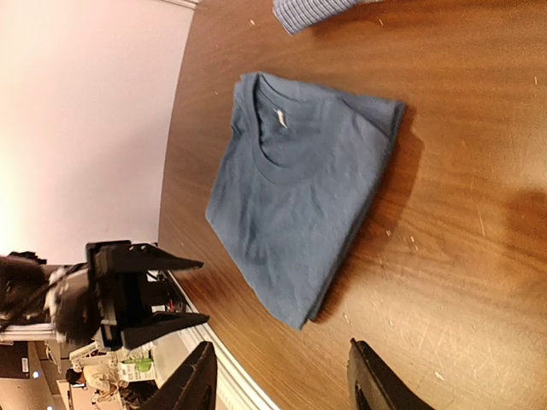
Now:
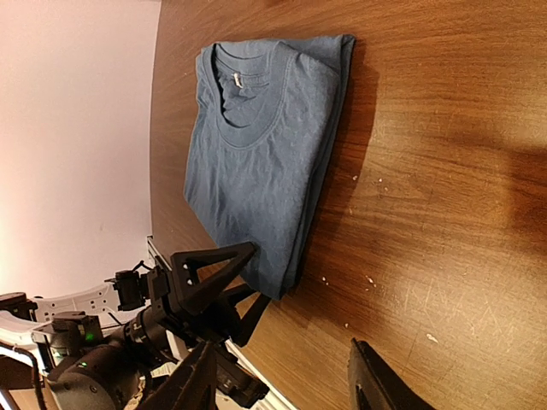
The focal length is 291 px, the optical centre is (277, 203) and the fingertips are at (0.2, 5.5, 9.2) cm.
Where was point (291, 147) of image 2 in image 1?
[335, 199]
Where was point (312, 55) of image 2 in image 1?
[367, 117]
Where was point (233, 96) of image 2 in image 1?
[273, 131]
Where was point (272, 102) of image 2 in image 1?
[321, 153]
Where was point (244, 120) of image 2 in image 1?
[285, 160]
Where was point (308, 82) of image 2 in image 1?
[361, 144]
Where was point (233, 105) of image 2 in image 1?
[274, 141]
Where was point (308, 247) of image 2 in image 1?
[334, 286]
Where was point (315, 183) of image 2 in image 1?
[352, 233]
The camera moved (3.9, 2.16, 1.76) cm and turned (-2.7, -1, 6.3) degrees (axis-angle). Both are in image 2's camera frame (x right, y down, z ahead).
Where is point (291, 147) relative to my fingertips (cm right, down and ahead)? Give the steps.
Match in image 1: (335, 199)
Lens distortion: small
With the camera's turn undone = (335, 199) rotated by (2.7, 1, -6.3) degrees = (339, 179)
Shift in x = 339 - 291 = 48 px
Pixels from centre = 339 - 277 = 62 px
Depth = (focal length × move right - pixels from centre × move ahead) / shift = (291 × 3.9 - 62 × 1.76) / 48 = (1134.9 - 109.12) / 48 = 1025.78 / 48 = 21.4 cm
Right of the camera = (x - centre x) × depth / focal length = (291 - 277) × 21.4 / 291 = 1.0 cm
Down from the camera = (y - centre y) × depth / focal length = (147 - 203) × 21.4 / 291 = -4.1 cm
Offset = (right, down, depth) - fingertips = (1.0, -4.1, 21.4) - (0.2, 5.5, 9.2) = (0.8, -9.6, 12.2) cm
Would closing now pinch that exact spot? no
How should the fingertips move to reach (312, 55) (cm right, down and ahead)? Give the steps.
Match in image 1: (367, 117)
Lens distortion: significant, but it mostly cancels in the depth
With the camera's turn undone = (367, 117) rotated by (2.7, 1, -6.3) degrees = (363, 91)
Shift in x = 363 - 312 = 51 px
Pixels from centre = 363 - 277 = 86 px
Depth = (focal length × move right - pixels from centre × move ahead) / shift = (291 × 3.9 - 86 × 1.76) / 51 = (1134.9 - 151.36) / 51 = 983.54 / 51 = 19.3 cm
Right of the camera ≈ 2.5 cm
Down from the camera ≈ -10.9 cm
Offset = (right, down, depth) - fingertips = (2.5, -10.9, 19.3) - (0.2, 5.5, 9.2) = (2.3, -16.4, 10.1) cm
Would closing now pinch that exact spot? no
